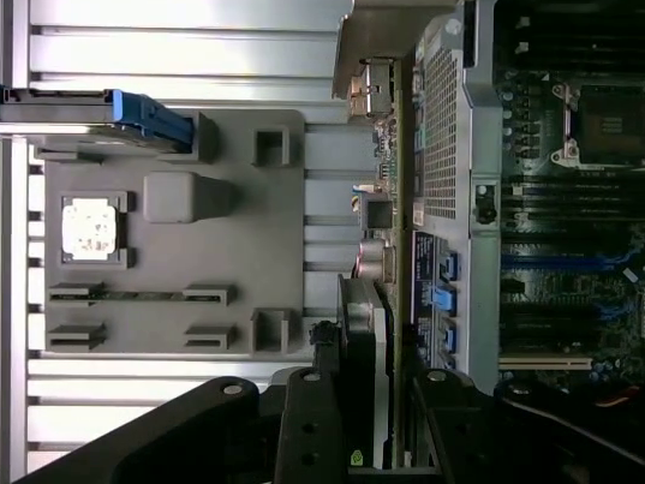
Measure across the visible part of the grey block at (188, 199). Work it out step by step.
Physical size ~ 2.8 cm
Endpoints: (188, 172), (188, 222)
Size in the image = 222 - 172 = 50 px
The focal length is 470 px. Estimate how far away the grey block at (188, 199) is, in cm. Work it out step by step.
Depth = focal length * physical size / size in the image = 470 * 2.8 / 50 = 26.3 cm
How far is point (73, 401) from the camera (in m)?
0.407
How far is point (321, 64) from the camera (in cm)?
40.7
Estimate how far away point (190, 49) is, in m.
0.405
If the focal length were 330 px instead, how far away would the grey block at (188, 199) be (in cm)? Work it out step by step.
Depth = focal length * physical size / size in the image = 330 * 2.8 / 50 = 18.5 cm
